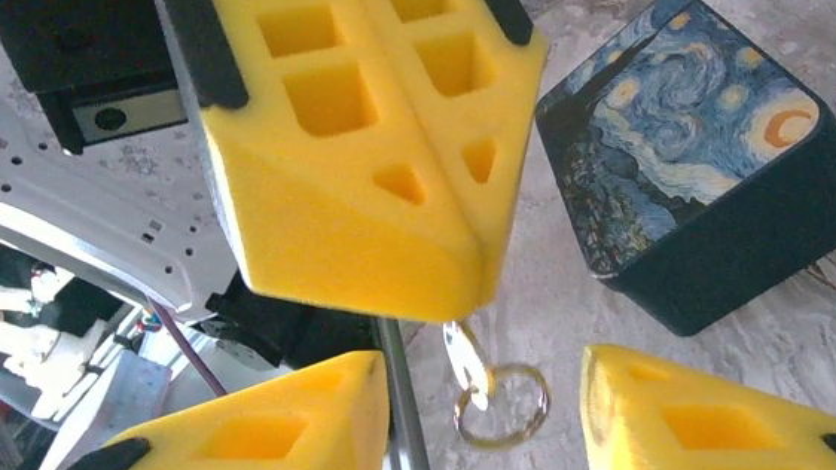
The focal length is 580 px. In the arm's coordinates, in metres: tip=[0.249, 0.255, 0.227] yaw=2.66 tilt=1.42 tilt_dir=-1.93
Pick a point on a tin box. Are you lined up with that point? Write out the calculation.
Tin box: pixel (699, 155)
Spot straight below the gripper: (484, 375)
Error right in the image ≈ 0.026 m
Error up in the image ≈ 0.166 m
Image right, in the arm's axes = (cos(yaw), sin(yaw)) = (cos(2.66), sin(2.66)) = (-0.886, 0.463)
Image up, in the arm's axes = (-sin(yaw), cos(yaw)) = (-0.463, -0.886)
Move = error right · image right + error up · image up = 0.026 · (-0.886, 0.463) + 0.166 · (-0.463, -0.886) = (-0.100, -0.135) m
Target = tip + move = (0.249, 0.255) + (-0.100, -0.135) = (0.149, 0.120) m
Distance to move = √((-0.100)² + (-0.135)²) = 0.168 m
Lined up (within 0.02 m)? 0.168 ≥ 0.02, so no
